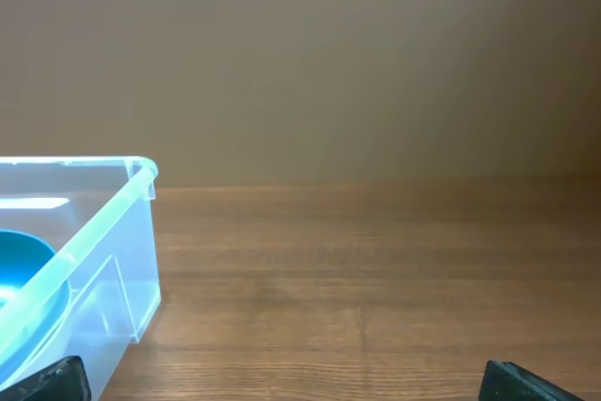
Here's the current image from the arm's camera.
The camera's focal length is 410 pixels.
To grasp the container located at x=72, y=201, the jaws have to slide left.
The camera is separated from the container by 38 cm.
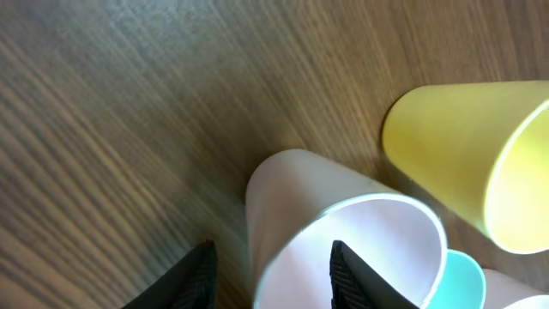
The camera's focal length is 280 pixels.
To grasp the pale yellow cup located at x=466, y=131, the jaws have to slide right.
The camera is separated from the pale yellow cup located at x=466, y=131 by 12 cm.
